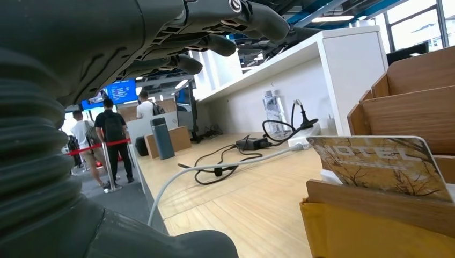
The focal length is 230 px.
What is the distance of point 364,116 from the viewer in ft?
0.805

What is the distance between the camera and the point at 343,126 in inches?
19.62
